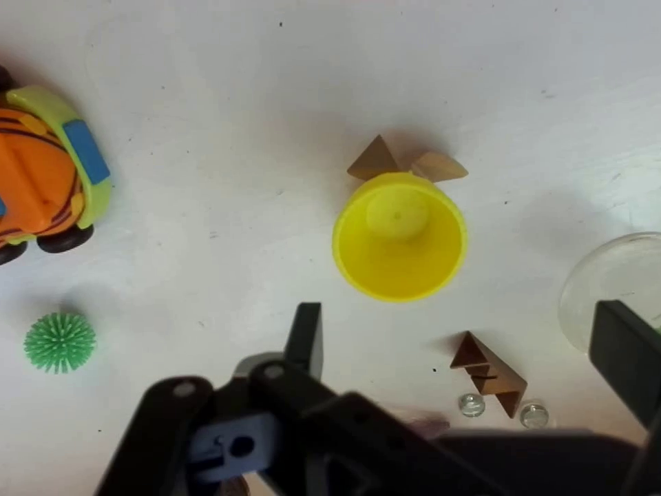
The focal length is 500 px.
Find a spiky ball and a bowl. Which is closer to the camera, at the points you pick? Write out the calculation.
Spiky ball: at (60, 343), depth ≈ 31.3 cm
Bowl: at (399, 241), depth ≈ 25.3 cm
Comparison: 25.3 < 31.3
Closer: bowl
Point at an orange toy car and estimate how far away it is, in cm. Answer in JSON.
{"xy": [12, 182], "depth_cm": 22.9}
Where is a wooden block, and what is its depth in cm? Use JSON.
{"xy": [374, 160], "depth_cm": 24.6}
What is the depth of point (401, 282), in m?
0.237
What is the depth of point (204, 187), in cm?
29.4
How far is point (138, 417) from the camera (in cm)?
9.8
